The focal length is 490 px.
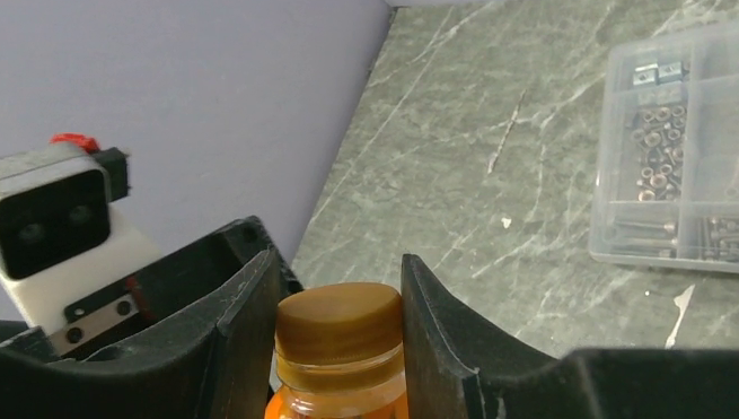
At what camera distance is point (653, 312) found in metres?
0.41

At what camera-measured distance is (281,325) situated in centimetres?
13.8

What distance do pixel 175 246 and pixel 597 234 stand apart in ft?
1.71

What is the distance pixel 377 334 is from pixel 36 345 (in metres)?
0.13

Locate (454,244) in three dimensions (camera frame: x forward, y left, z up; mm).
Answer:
(565, -97, -40)

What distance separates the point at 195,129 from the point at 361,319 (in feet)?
1.90

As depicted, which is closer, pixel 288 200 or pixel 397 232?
pixel 397 232

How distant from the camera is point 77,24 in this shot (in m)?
0.53

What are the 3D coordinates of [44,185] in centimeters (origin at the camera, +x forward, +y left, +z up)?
(17.5, 11.9, 0.9)

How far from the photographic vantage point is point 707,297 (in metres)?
0.39

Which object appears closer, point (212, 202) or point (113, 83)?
point (113, 83)

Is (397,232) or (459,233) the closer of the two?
(459,233)

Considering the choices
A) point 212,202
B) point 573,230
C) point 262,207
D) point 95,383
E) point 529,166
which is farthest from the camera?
point 262,207

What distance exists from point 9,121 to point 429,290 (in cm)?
58.3

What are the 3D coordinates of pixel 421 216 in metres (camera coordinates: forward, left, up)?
(0.610, -0.064, -0.008)

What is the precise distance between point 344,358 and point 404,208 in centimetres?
50.9

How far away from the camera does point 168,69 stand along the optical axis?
0.61 meters

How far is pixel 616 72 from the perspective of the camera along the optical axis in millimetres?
450

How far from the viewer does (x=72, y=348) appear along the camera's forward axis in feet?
0.60

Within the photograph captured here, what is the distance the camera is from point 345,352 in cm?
13.0

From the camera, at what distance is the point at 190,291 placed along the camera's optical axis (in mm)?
206

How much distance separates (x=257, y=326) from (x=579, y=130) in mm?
473

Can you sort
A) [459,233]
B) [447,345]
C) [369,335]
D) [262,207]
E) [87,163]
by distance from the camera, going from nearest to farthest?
[447,345], [369,335], [87,163], [459,233], [262,207]
